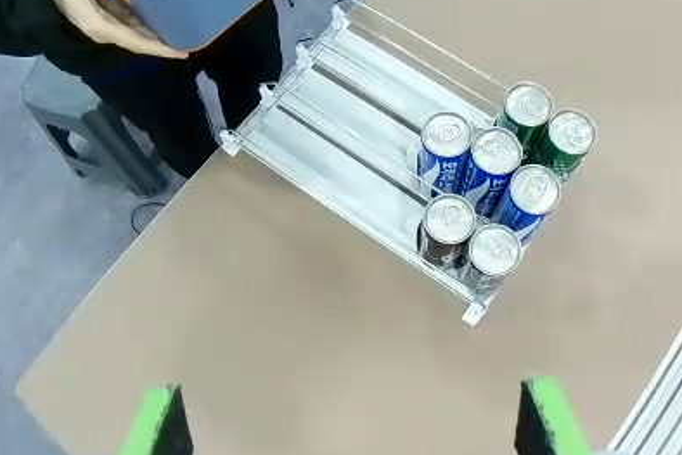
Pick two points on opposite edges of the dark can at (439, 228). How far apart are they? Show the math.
Actual size ≈ 4.9 cm
Endpoints: (422, 223), (470, 238)
Size in the image = √((470 - 422)² + (238 - 223)²) = 50 px
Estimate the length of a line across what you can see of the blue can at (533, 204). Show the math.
Actual size ≈ 4.6 cm
Endpoints: (509, 186), (547, 214)
Size in the image = √((547 - 509)² + (214 - 186)²) = 47 px
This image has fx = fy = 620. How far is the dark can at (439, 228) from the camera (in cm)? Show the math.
Distance from the camera = focal length · actual size / size in the image = 620 · 4.9 / 50 = 60.8 cm
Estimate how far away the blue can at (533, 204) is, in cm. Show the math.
Distance from the camera = focal length · actual size / size in the image = 620 · 4.6 / 47 = 60.7 cm
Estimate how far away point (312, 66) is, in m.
0.806
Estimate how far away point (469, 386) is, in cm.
66.6
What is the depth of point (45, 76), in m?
1.398
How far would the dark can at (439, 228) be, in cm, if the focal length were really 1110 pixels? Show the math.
Distance from the camera = focal length · actual size / size in the image = 1110 · 4.9 / 50 = 108.8 cm
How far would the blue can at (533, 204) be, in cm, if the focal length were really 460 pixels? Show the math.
Distance from the camera = focal length · actual size / size in the image = 460 · 4.6 / 47 = 45.0 cm
